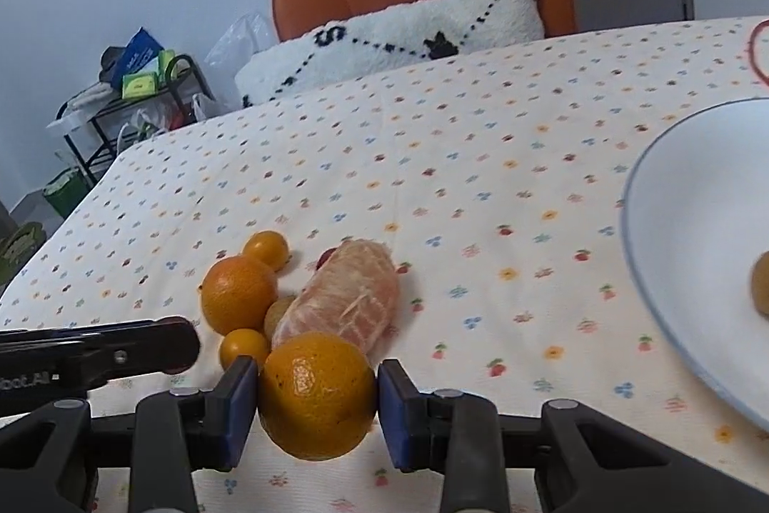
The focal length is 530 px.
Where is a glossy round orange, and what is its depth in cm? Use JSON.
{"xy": [317, 396], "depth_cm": 11.9}
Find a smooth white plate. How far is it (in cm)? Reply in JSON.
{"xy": [676, 192], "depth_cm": 20.0}
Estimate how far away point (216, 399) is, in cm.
10.2
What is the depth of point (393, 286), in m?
0.239
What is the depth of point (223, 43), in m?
1.624
